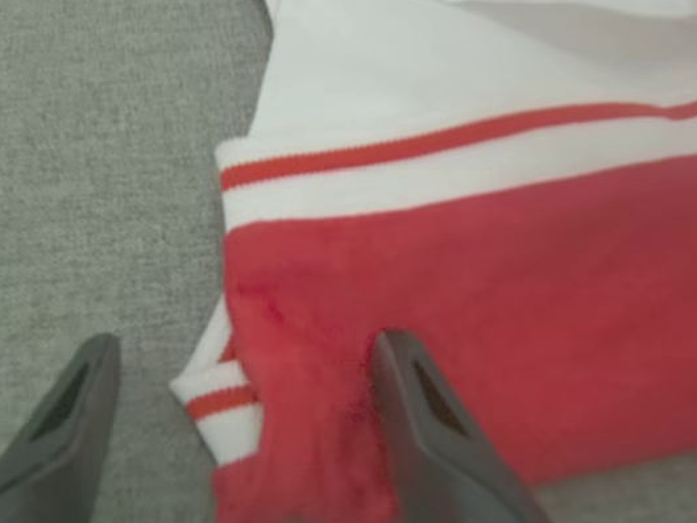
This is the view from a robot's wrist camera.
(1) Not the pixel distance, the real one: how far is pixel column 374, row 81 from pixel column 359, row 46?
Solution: 0.010 m
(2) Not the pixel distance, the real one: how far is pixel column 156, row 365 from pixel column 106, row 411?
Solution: 0.015 m
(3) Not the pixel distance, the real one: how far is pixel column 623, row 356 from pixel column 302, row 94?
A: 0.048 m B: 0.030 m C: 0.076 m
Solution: C
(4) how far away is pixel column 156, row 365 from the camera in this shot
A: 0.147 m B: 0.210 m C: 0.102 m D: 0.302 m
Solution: C
